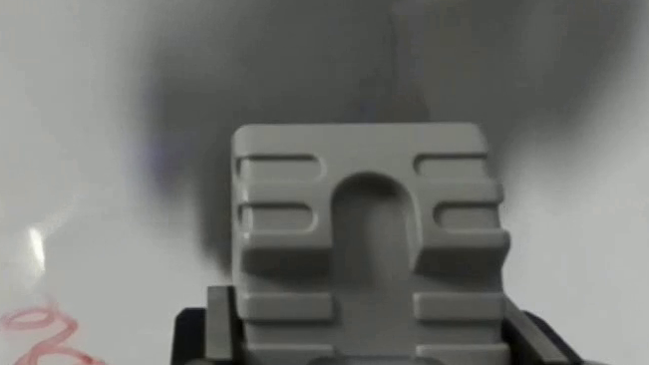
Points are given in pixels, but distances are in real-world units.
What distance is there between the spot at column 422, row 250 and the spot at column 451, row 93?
0.080 m
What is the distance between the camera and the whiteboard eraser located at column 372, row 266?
0.147 m
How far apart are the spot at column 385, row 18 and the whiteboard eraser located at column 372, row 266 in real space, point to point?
0.084 m
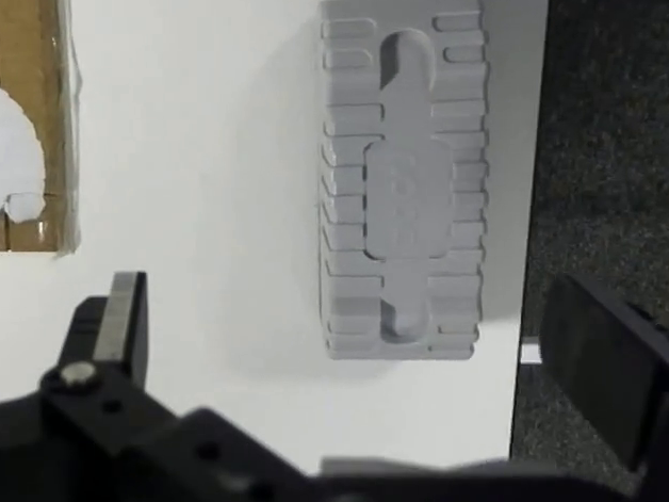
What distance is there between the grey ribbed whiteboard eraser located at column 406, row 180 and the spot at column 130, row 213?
0.128 m
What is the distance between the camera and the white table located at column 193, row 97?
0.318 m
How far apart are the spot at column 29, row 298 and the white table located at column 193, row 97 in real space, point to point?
0.120 m
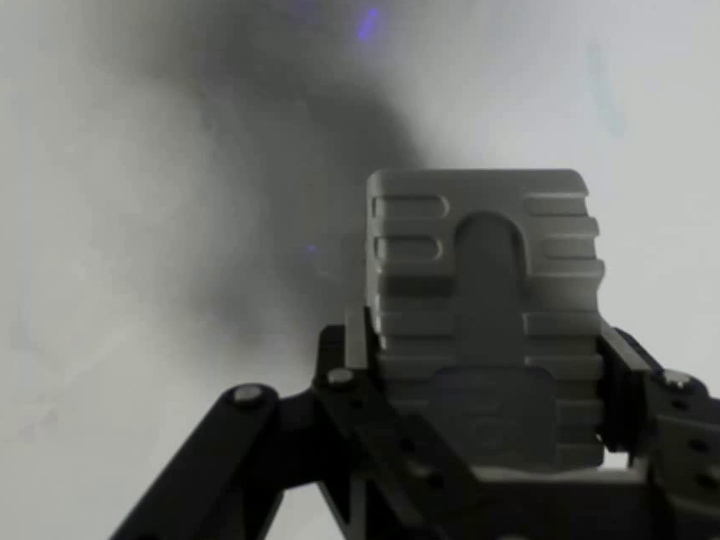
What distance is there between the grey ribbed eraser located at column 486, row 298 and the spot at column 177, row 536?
0.089 m
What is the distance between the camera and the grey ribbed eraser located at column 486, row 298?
0.149 m
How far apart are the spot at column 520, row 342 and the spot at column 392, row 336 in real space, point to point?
0.031 m
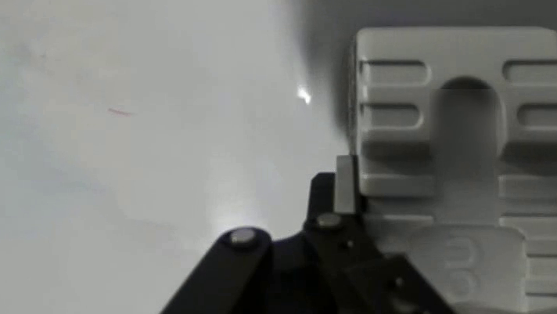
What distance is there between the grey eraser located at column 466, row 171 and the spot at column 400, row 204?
0.019 m
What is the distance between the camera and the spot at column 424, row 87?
0.140 m
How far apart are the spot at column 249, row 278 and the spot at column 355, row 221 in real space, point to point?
0.031 m
